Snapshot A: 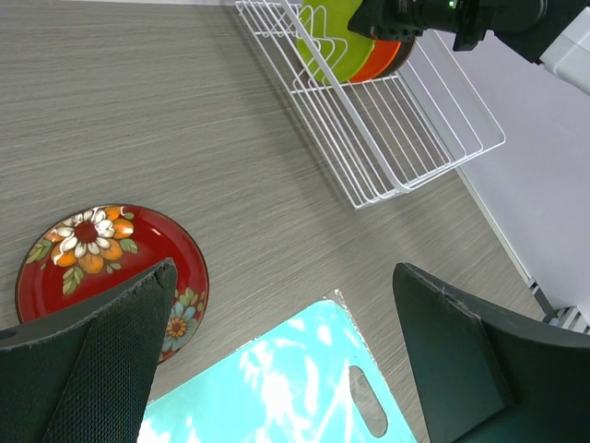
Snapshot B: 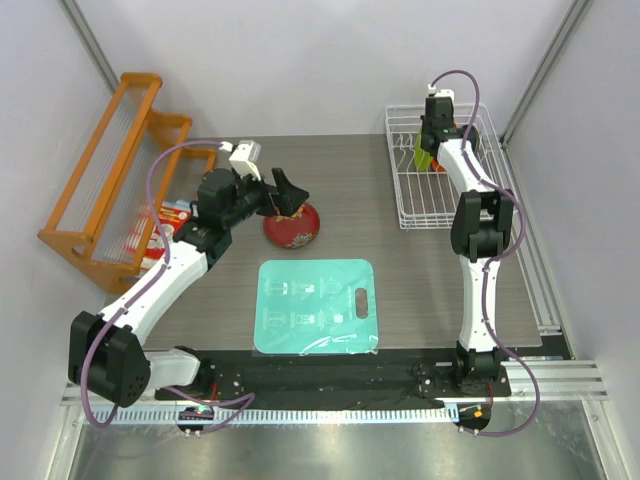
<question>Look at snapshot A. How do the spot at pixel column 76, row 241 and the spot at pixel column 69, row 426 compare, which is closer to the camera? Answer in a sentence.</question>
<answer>In the comparison between the spot at pixel column 76, row 241 and the spot at pixel column 69, row 426, the closer to the camera is the spot at pixel column 69, row 426.</answer>
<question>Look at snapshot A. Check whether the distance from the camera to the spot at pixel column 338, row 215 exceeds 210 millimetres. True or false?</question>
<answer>true</answer>
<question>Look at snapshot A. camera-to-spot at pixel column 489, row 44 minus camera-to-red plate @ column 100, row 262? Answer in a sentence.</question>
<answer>The additional distance from the camera to the spot at pixel column 489, row 44, beyond the red plate @ column 100, row 262, is 338 millimetres.</answer>
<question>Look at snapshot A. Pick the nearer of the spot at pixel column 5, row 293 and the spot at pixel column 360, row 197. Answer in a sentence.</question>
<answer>Looking at the spot at pixel column 5, row 293 and the spot at pixel column 360, row 197, the camera sits closer to the spot at pixel column 5, row 293.</answer>
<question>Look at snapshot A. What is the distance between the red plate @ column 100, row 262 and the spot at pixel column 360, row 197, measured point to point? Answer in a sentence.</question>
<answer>A string stretched from the red plate @ column 100, row 262 to the spot at pixel column 360, row 197 would measure 354 millimetres.</answer>
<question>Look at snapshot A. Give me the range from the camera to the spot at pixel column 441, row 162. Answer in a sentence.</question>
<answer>Seen from the camera, the spot at pixel column 441, row 162 lies at a depth of 674 millimetres.</answer>
